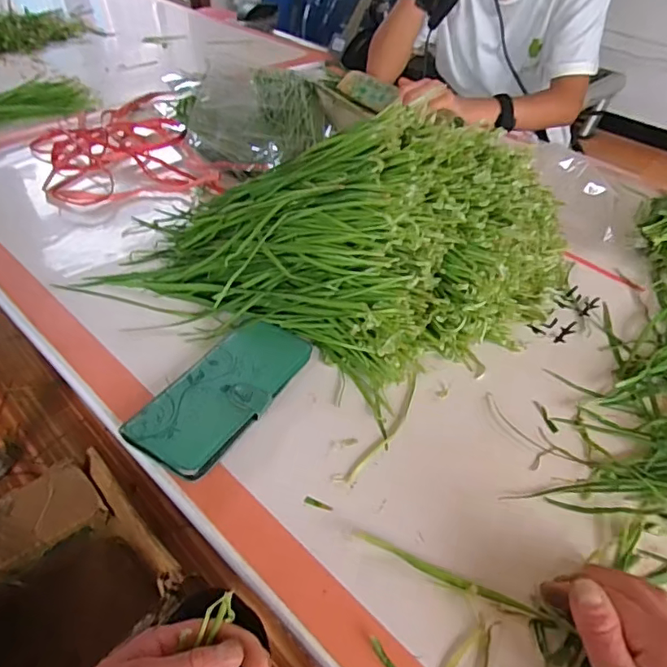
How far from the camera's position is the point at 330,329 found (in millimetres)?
468

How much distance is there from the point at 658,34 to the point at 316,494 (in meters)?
2.776

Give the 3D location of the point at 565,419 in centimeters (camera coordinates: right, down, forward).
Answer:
(19.6, 7.2, 43.9)

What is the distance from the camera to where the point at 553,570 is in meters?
0.351

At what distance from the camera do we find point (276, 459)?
1.331 feet

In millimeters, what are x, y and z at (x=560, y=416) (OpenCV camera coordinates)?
(192, 70, 442)

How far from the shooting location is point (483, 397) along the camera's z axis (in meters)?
0.456

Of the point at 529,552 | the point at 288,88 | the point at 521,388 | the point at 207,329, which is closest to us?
the point at 529,552

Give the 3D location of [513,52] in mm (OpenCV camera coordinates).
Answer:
(346, -540, 1000)

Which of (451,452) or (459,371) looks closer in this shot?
(451,452)

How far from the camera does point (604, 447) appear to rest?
1.360 feet

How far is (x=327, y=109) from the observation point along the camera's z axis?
896 mm

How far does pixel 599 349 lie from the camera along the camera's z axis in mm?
504

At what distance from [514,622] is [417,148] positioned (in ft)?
1.200

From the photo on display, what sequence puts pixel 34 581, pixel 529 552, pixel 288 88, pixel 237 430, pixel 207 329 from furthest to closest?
1. pixel 34 581
2. pixel 288 88
3. pixel 207 329
4. pixel 237 430
5. pixel 529 552

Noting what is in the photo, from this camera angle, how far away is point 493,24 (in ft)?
3.241

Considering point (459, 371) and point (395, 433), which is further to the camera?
point (459, 371)

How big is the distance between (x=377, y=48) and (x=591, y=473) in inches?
34.31

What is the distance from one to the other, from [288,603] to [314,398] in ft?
0.540

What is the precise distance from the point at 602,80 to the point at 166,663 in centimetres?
282.7

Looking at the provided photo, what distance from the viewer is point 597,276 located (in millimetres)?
589

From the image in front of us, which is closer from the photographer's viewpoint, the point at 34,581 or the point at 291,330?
the point at 291,330

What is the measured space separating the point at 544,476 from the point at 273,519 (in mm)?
209
